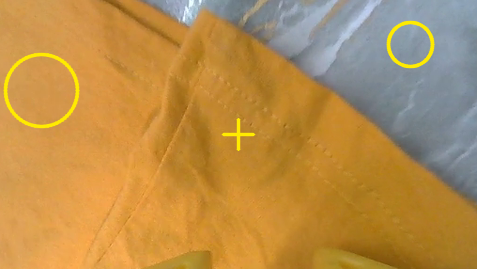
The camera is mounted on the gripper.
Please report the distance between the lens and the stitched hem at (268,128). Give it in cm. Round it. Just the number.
11
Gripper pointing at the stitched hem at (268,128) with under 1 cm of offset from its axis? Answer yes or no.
No.
